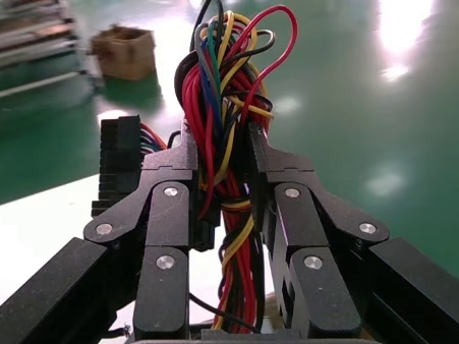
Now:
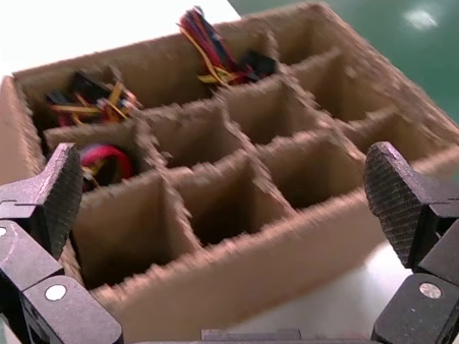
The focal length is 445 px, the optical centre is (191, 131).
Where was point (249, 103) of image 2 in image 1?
out of view
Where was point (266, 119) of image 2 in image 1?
out of view
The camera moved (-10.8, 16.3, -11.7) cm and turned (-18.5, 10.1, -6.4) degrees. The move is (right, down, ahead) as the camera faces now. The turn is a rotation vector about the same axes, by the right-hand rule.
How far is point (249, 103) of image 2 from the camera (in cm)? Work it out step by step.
Match in image 1: out of view, so can't triangulate
Estimated depth ≈ 49.1 cm
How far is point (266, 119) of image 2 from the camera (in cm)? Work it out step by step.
Match in image 1: out of view, so can't triangulate
Estimated depth ≈ 51.7 cm
